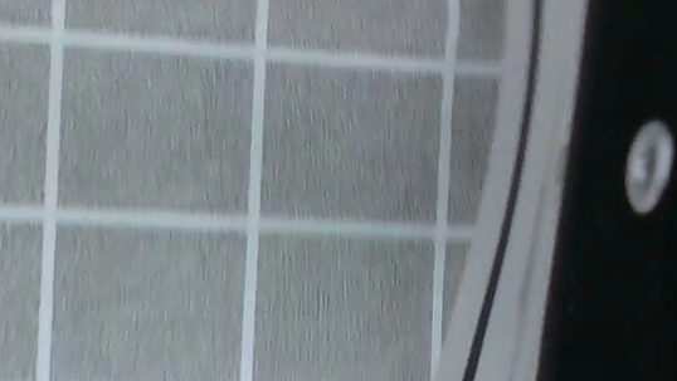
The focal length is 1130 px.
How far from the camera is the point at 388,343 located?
282 millimetres

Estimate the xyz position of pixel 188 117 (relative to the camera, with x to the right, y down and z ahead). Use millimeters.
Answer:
(-35, -17, 267)

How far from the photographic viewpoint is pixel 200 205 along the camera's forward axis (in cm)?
26.6

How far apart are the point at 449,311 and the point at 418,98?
0.174 feet

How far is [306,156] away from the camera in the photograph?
0.277 meters

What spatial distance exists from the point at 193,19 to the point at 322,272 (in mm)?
68

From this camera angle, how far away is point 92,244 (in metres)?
0.257

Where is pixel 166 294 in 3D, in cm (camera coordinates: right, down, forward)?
(-4.0, 2.4, 26.2)

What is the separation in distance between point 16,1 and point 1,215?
1.93 inches

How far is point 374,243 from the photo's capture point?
282 mm

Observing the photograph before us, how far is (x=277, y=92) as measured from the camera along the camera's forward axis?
27.5 cm

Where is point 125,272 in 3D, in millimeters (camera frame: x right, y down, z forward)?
(-49, 19, 259)

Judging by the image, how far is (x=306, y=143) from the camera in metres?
0.277

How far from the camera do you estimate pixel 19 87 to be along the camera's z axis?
253 millimetres

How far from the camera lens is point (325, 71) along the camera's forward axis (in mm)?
280
